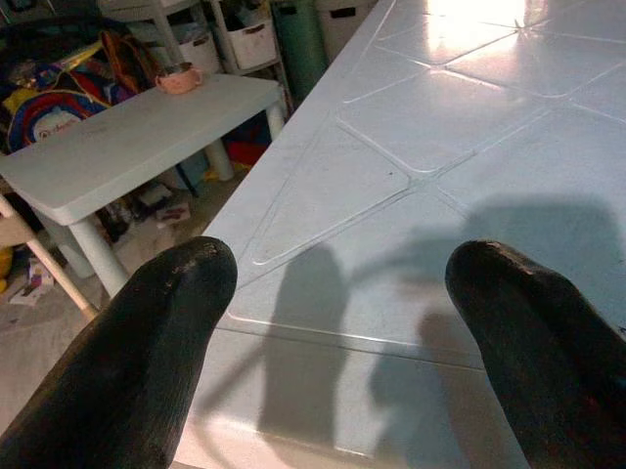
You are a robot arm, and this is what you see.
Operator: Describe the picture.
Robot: Two dark gripper fingers reach over a pale table with a grooved pattern, with a smaller table, shelves and clutter in the background.
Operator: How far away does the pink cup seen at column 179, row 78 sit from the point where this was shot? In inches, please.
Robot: 43.3
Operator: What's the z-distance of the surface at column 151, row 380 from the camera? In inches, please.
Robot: 2.4
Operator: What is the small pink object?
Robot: It looks like a small cup or bowl.
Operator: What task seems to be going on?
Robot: The gripper is held open over an empty part of the table, but the exact task isn't clear.
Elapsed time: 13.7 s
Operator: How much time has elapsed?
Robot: 13.7 seconds have elapsed.
